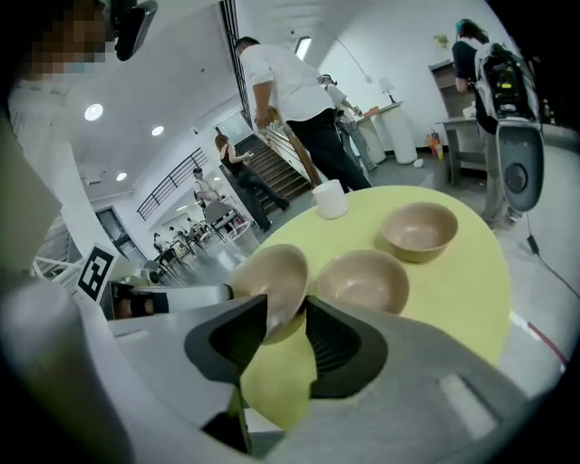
### What is the distance between the camera and the bowl at (271, 283)?
[1] 306mm
[2] 150mm
[2] 150mm

### Relative to pixel (337, 294), how far back does the small white cup at (329, 199) sit?
[1] 171mm
[2] 249mm
[3] 81mm
[4] 118mm
[1] 171mm

### Which is nearest the camera out of pixel (384, 296) and pixel (362, 140)?
[1] pixel (362, 140)
[2] pixel (384, 296)
[2] pixel (384, 296)

### Of the two, pixel (289, 180) and pixel (295, 274), which one is farther back?
[1] pixel (289, 180)
[2] pixel (295, 274)
[1] pixel (289, 180)

### closest to cam between pixel (291, 182) and pixel (267, 279)?
[1] pixel (267, 279)
[2] pixel (291, 182)
[1] pixel (267, 279)

